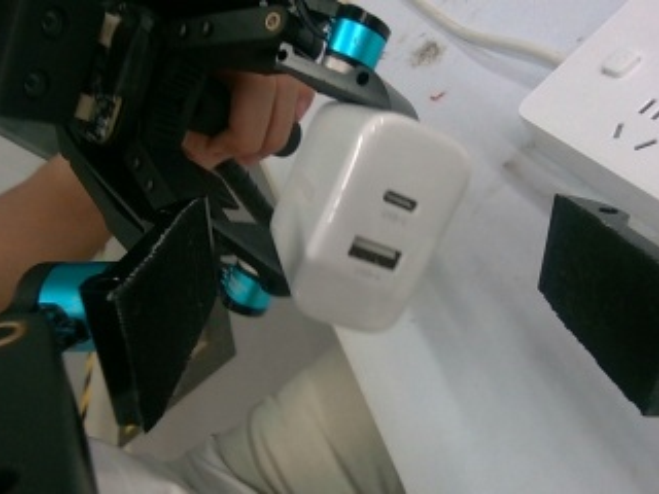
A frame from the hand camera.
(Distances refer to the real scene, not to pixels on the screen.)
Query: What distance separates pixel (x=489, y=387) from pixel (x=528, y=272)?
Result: 2.3 inches
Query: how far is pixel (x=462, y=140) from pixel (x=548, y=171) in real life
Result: 2.6 inches
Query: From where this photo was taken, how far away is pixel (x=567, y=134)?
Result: 8.0 inches
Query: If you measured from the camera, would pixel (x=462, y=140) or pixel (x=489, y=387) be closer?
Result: Pixel (x=489, y=387)
